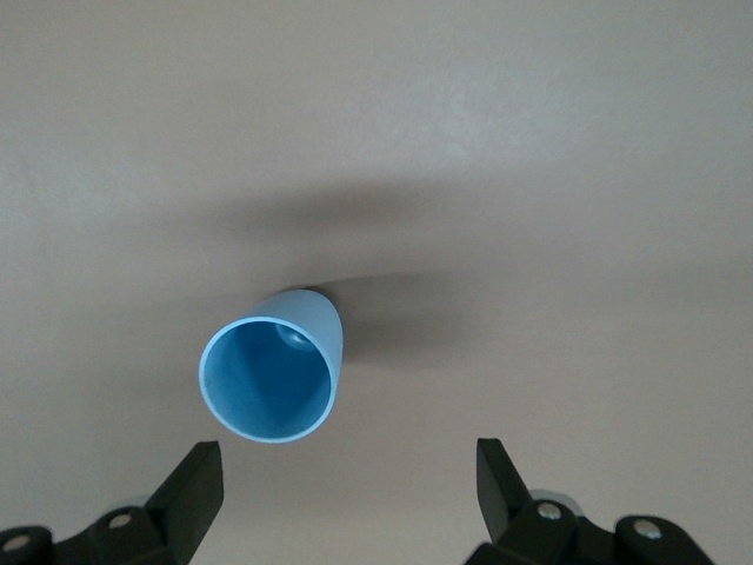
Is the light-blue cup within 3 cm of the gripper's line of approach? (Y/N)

N

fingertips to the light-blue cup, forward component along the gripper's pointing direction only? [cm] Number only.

17.1

